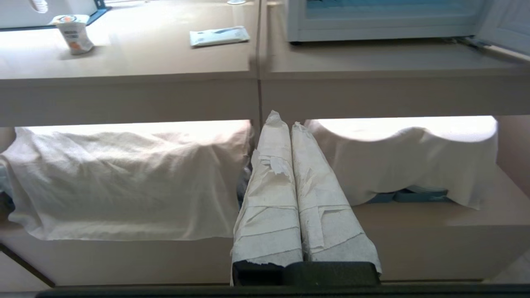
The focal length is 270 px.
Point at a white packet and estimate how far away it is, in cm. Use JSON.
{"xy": [227, 35], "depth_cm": 55.3}
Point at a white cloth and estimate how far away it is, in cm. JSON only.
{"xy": [116, 181], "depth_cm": 76.3}
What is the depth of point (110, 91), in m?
0.464
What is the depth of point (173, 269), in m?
0.916
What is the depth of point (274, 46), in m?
0.517
